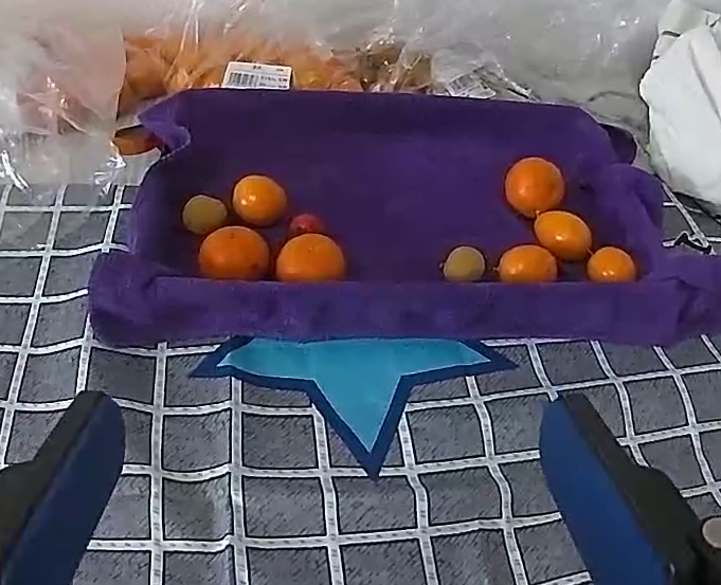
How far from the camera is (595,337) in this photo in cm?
38.2

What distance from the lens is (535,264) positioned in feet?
1.269

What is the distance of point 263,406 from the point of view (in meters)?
0.334

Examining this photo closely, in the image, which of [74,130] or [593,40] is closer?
[74,130]

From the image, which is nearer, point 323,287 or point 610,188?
point 323,287

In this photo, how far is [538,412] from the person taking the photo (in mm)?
338

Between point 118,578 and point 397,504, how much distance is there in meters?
0.133

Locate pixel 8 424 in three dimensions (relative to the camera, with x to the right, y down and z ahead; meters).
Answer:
(-0.183, 0.073, 0.303)

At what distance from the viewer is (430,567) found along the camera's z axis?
28.0 cm

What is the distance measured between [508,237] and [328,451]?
19.8 centimetres

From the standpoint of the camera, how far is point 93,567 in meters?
0.259

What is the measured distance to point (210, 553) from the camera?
27.3cm

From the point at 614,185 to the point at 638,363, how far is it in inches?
5.50

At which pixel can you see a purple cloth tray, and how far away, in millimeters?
(408, 311), 361 millimeters

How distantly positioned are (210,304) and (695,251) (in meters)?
0.348

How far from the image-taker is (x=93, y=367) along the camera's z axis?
0.329 meters

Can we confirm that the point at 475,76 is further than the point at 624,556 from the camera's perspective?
Yes

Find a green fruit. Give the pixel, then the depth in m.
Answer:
(463, 263), 0.391 m

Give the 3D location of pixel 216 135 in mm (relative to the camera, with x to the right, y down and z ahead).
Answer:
(-108, -116, 470)
